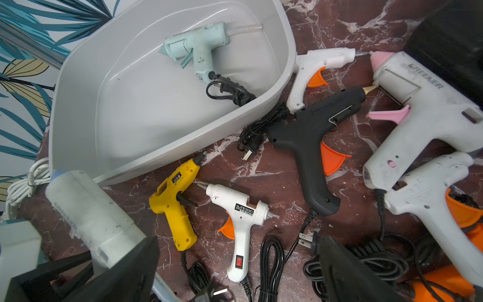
How far in the gripper's pointing direction does the yellow gun lie beyond the fingertips? Report lengths in millimetres. Roughly is fine.
=> Approx. 163 millimeters.
What's the fingertip-to-target distance if the target is the pink trigger? Report lengths in millimetres. Roughly is fine.
=> Approx. 266 millimeters.
How far must I translate sideways so my jaws align with the yellow gun? Report lengths in millimetres. Roughly is fine.
=> Left by 127 millimeters.
